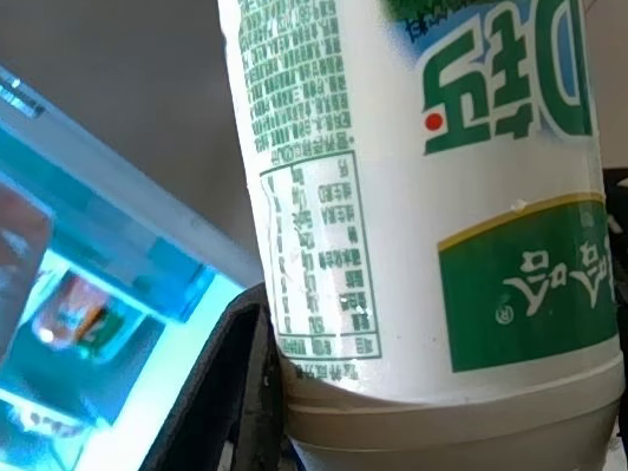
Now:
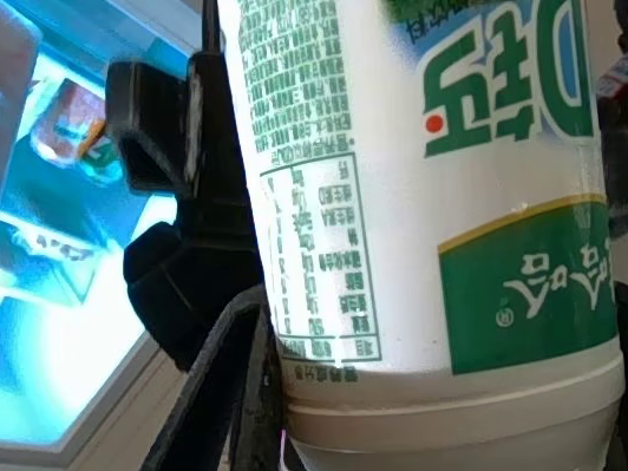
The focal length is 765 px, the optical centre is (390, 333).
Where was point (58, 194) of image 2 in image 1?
[52, 377]
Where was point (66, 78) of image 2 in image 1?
[69, 270]
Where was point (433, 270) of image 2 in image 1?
moved
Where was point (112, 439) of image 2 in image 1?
out of view
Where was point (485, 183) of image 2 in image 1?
moved
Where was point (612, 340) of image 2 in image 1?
on the gripper
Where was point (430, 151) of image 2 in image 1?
moved
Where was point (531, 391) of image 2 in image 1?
moved
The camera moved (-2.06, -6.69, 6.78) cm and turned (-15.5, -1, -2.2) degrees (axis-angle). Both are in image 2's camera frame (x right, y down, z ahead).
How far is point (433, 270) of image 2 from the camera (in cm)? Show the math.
Same point in image 1: it moved, so can't triangulate
Estimated depth ≈ 8.6 cm
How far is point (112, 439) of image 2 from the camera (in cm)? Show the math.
Same point in image 1: out of view, so can't triangulate
Estimated depth ≈ 109.8 cm
